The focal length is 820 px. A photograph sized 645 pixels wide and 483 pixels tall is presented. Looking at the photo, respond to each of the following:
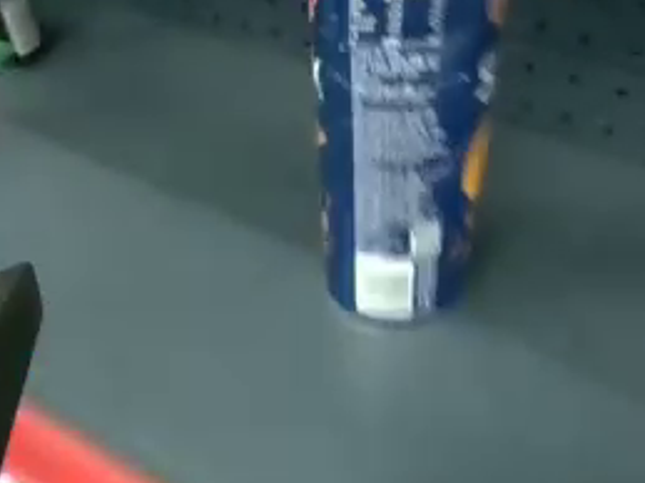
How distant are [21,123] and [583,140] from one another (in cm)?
32.9

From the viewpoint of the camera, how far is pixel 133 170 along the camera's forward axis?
466 mm

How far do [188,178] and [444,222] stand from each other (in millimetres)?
195

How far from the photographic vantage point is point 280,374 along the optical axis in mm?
355

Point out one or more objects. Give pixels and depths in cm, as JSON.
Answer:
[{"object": "blue can", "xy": [412, 85], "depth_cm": 26.1}]

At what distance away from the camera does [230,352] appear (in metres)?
0.364

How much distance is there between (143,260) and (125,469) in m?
0.121

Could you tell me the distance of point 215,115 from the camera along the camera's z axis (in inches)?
19.88

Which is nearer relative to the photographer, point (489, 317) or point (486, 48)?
point (486, 48)

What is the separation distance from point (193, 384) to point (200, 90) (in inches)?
9.29

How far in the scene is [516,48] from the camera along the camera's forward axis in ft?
1.527

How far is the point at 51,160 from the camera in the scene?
0.472m

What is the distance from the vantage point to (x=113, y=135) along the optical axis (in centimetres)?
49.1

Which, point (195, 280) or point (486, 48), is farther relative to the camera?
point (195, 280)

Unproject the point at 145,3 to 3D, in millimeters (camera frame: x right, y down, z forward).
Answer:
(-127, -169, 606)

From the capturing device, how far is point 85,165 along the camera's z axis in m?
0.468

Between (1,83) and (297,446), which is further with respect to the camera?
(1,83)

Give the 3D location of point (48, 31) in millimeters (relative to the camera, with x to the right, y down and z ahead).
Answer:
(-191, -146, 584)
